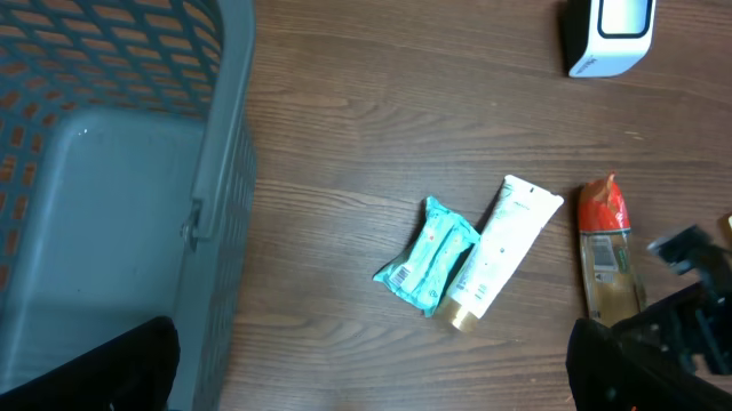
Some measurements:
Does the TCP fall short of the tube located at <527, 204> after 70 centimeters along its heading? No
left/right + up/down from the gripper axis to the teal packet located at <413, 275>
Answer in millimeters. Right by 54 millimeters, down by 197 millimeters
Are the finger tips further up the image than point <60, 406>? Yes
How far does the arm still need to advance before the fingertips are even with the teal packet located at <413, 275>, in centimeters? 29.1 centimeters
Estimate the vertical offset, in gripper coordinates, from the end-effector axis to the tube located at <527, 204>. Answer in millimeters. Down by 129 millimeters
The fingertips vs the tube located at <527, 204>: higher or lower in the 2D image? Lower
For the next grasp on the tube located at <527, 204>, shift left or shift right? Right
